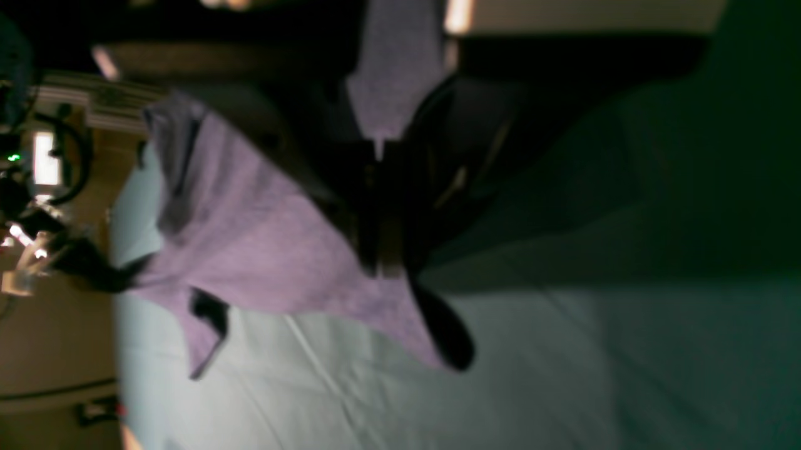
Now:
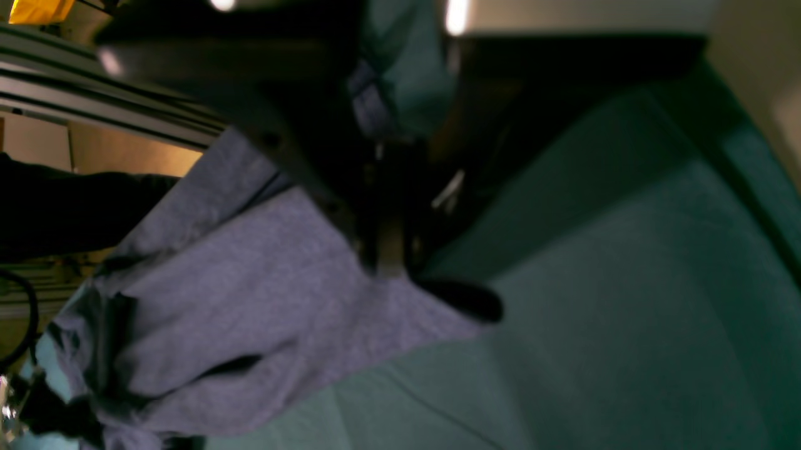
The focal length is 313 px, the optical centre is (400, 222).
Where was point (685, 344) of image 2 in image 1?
out of view
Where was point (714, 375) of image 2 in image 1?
out of view
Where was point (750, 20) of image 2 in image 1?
out of view
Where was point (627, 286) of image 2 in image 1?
out of view
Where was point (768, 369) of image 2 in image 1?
out of view
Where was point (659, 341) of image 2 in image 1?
out of view
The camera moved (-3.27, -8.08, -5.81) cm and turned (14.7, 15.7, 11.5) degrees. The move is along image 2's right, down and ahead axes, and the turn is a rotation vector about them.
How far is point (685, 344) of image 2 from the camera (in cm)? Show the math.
Same point in image 1: out of view, so can't triangulate
Depth ≈ 17.1 cm
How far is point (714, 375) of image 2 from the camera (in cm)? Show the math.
Same point in image 1: out of view, so can't triangulate
Depth ≈ 16.4 cm
